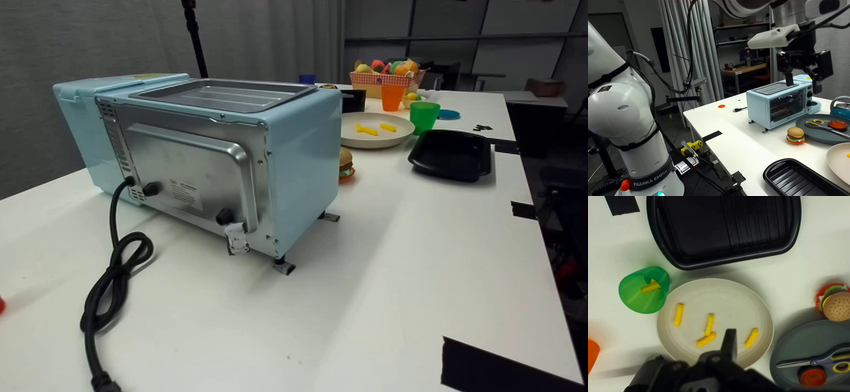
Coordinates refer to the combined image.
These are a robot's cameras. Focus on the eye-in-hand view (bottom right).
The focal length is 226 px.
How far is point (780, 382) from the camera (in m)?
0.575
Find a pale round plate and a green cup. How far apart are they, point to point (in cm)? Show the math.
Pale round plate: pixel (718, 293), depth: about 47.2 cm
Green cup: pixel (644, 302), depth: about 42.8 cm
Difference in the image plane: about 13.4 cm
Depth difference = 47.2 - 42.8 = 4.4 cm
Distance = sqrt(difference in the image plane^2 + depth difference^2) = sqrt(13.4^2 + 4.4^2) = 14.1 cm
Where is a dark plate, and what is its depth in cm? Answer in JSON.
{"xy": [795, 344], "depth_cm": 54.5}
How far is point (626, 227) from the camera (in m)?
0.408
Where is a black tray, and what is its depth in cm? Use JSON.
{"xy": [727, 226], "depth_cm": 41.2}
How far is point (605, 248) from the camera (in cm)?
42.4
